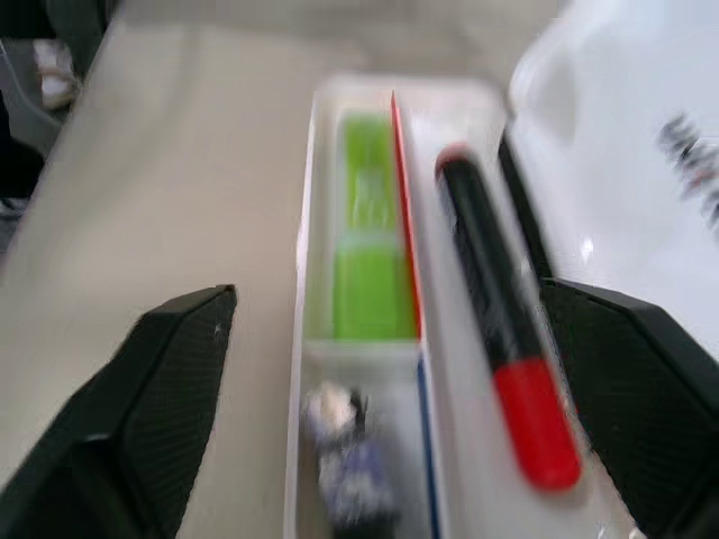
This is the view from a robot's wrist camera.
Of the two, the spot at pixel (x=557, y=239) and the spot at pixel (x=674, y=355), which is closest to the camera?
The spot at pixel (x=674, y=355)
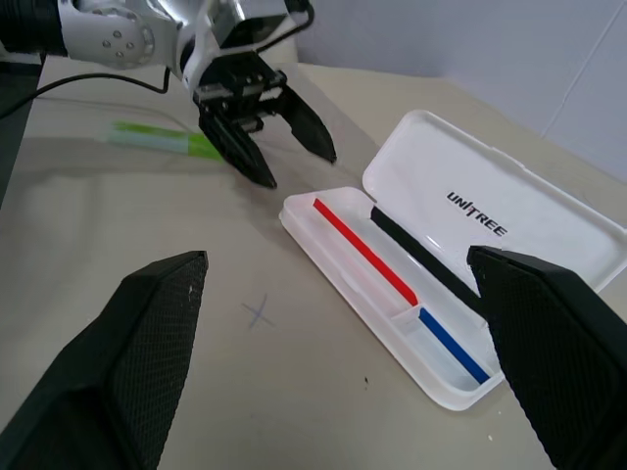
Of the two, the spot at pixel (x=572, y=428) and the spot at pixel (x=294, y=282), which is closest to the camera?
The spot at pixel (x=572, y=428)
